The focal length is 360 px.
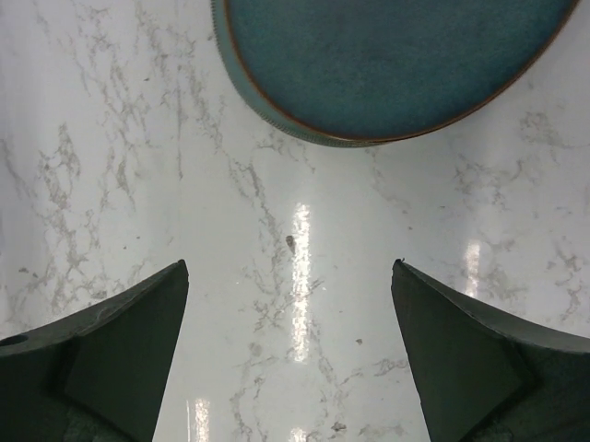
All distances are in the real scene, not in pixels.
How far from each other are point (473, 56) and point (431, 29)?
33 millimetres

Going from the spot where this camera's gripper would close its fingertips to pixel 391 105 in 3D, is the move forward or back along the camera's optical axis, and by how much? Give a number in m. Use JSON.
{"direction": "forward", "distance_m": 0.076}

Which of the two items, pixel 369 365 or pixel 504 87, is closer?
pixel 504 87

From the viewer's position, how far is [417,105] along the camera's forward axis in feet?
0.713

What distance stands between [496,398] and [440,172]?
19.6cm

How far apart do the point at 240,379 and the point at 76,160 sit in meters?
0.280

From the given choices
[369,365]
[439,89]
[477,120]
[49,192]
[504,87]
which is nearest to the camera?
[504,87]

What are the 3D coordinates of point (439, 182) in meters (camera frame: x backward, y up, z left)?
(-0.248, 0.027, -0.101)

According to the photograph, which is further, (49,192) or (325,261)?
(49,192)

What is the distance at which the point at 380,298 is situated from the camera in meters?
0.275

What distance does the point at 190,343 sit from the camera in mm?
351

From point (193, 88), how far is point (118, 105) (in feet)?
0.290

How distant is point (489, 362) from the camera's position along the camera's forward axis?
0.076 m

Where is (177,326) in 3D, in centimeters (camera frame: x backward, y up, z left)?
(-13.7, -4.0, 4.4)

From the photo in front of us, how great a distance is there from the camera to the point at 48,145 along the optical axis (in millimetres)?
390

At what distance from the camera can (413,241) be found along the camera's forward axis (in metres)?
0.260

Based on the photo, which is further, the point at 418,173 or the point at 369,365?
the point at 369,365

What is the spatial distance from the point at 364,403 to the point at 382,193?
0.171 meters

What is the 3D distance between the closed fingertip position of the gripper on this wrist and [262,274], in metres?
0.165

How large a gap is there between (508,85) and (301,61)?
129 millimetres

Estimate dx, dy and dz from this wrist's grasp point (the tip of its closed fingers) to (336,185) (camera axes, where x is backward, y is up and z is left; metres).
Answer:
(-0.127, 0.048, -0.034)

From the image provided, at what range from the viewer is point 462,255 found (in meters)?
0.249

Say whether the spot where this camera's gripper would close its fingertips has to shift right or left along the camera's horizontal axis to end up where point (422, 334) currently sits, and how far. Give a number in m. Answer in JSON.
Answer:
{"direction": "right", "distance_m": 0.043}

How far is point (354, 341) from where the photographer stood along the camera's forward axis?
0.287 meters

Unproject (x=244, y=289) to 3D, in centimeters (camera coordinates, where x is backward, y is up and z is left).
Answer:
(-31.9, -6.0, 4.3)

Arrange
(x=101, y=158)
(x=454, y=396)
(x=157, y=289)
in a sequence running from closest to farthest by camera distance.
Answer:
(x=454, y=396) < (x=157, y=289) < (x=101, y=158)

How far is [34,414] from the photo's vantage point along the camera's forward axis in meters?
0.063
